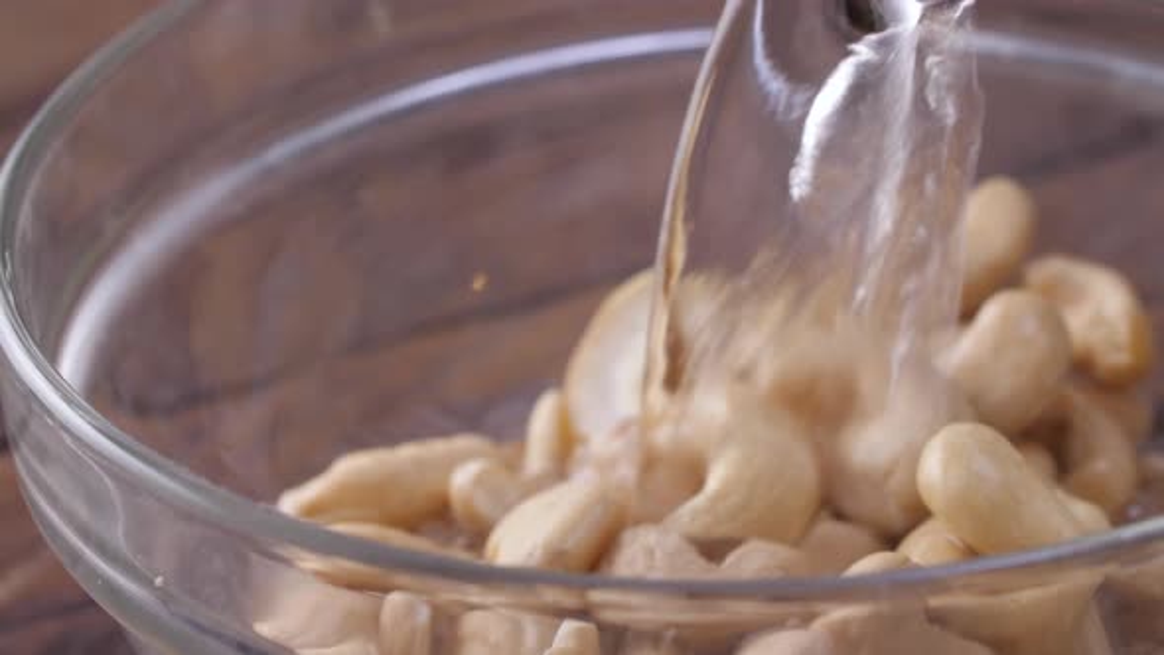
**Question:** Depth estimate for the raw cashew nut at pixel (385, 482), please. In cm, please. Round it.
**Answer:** 34 cm

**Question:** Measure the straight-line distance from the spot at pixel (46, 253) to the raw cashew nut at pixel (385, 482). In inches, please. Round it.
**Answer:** 2 in

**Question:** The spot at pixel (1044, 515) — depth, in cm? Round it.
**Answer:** 29 cm

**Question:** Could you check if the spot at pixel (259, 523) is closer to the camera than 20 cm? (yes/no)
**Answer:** no

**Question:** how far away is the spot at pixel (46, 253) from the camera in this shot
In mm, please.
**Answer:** 331 mm

